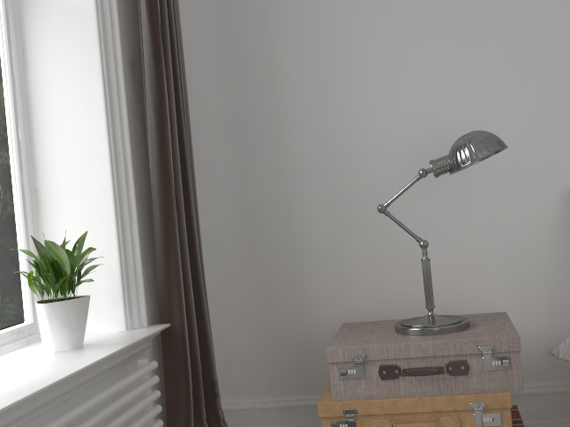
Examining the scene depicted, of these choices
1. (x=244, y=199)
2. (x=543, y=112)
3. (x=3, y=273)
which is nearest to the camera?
(x=3, y=273)

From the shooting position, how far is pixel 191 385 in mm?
2880

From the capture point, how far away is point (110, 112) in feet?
8.89

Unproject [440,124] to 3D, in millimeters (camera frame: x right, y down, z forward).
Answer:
(660, -376, 3291)

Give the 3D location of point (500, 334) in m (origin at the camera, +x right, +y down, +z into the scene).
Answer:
(0.72, 0.40, 2.61)

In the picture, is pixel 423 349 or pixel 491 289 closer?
pixel 423 349

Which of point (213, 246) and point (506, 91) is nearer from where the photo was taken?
point (506, 91)

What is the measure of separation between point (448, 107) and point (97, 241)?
1.55 meters

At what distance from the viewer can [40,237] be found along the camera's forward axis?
2.75 metres

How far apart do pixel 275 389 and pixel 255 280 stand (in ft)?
1.59

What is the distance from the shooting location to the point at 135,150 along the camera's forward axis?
284 centimetres

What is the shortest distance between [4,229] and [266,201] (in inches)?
46.9

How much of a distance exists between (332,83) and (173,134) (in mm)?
827

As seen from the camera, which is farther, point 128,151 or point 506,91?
point 506,91

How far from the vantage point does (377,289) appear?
336 cm

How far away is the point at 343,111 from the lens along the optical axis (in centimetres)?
337

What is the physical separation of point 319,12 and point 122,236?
4.46ft

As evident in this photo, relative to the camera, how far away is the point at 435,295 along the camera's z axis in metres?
3.32

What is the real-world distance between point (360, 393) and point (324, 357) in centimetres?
75

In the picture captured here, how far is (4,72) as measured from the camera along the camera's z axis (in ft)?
8.83

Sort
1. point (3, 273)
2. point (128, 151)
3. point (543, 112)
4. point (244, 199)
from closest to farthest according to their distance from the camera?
point (3, 273) → point (128, 151) → point (543, 112) → point (244, 199)

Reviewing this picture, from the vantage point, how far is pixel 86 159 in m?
2.71

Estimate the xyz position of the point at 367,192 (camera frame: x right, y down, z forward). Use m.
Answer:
(0.36, -0.09, 3.36)
